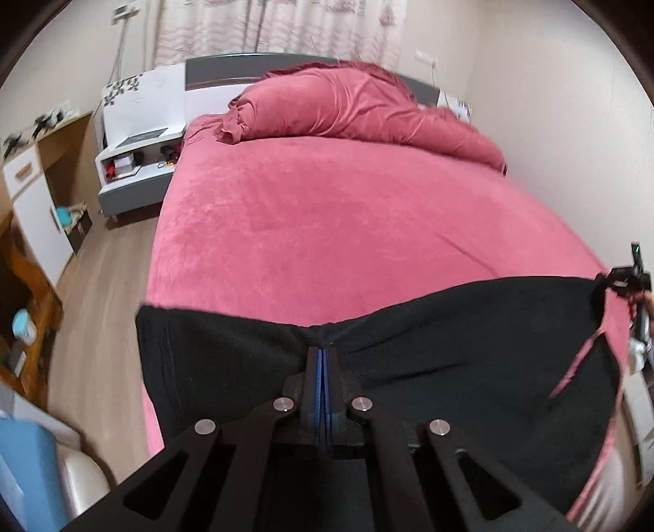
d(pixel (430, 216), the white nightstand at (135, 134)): 1707 mm.
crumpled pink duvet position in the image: (352, 102)
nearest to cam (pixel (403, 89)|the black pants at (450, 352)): The black pants at (450, 352).
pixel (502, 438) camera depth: 168 mm.
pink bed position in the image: (327, 212)
